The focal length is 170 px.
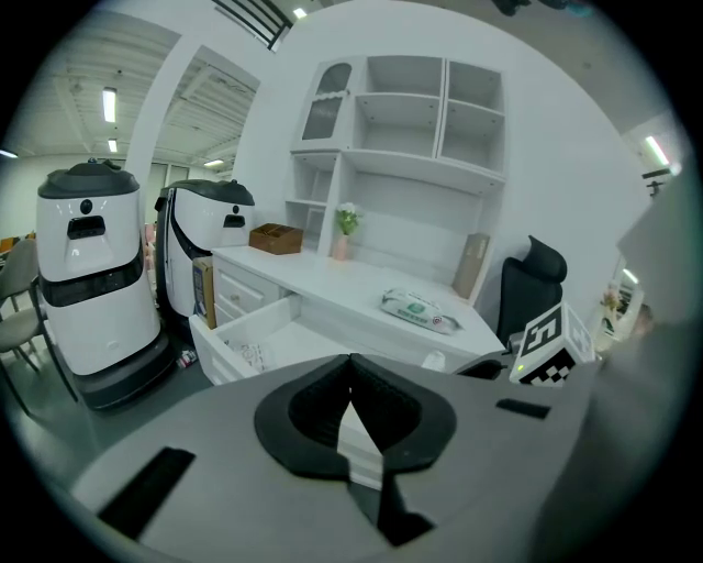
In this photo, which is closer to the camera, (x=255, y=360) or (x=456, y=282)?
(x=255, y=360)

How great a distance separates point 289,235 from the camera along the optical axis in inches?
26.96

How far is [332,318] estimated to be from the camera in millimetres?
463

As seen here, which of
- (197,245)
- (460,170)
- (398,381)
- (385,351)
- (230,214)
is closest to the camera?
(398,381)

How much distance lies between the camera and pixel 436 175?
62.4 cm

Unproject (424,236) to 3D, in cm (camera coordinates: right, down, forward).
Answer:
(38.8, -21.6, 80.4)

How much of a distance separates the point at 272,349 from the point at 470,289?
0.721 metres

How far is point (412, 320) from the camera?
34.3 centimetres

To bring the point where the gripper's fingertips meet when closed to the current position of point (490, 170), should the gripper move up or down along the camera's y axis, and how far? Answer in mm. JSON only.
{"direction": "up", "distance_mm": 459}

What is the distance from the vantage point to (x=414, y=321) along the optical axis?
1.118 ft

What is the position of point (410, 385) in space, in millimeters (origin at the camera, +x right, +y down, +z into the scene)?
(26, 46, 62)

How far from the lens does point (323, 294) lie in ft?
1.330

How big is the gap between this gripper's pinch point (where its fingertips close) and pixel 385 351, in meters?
0.356

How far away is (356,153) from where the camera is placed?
0.620 metres

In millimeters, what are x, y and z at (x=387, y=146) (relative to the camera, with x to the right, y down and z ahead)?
(206, -724, 758)

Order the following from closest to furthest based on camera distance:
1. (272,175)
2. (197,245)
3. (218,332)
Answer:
(218,332), (197,245), (272,175)

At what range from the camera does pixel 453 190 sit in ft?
2.302

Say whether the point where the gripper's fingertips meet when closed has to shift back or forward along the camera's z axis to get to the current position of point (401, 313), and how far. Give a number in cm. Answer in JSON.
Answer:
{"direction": "forward", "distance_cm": 23.9}

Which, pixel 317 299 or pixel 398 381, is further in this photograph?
pixel 317 299

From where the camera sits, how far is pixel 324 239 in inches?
30.22

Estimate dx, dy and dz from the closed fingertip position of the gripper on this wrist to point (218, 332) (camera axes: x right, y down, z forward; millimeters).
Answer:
(-249, 46, 139)

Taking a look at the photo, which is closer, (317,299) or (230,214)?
(317,299)

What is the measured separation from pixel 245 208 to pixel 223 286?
640mm

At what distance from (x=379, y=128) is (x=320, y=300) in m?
1.004

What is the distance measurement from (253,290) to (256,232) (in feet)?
1.089

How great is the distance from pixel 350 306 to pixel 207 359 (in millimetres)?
306

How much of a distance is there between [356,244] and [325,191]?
1.248 ft
